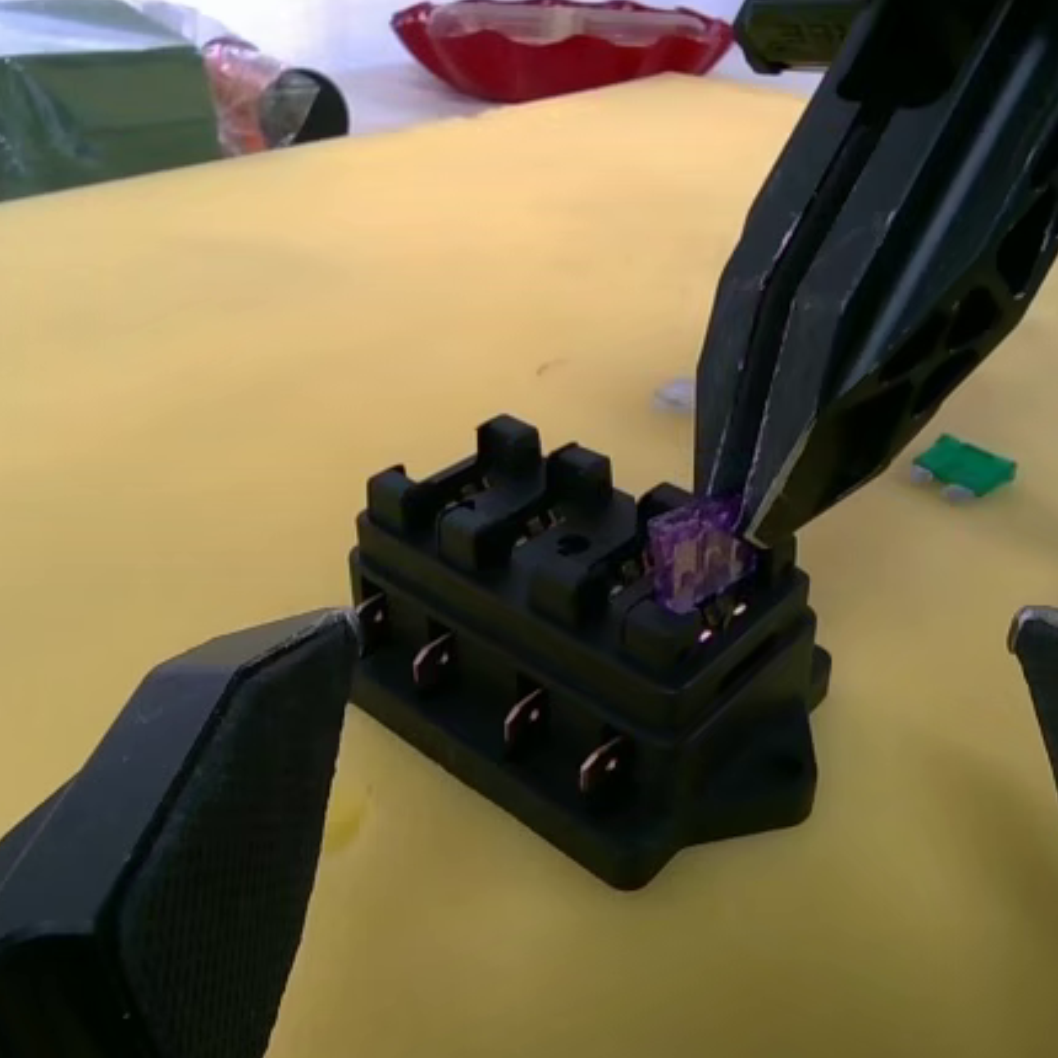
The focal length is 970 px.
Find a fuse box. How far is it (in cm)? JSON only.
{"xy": [584, 690], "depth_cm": 12.9}
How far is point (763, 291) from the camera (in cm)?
12.2
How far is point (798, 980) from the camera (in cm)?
11.2
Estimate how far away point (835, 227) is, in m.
0.111
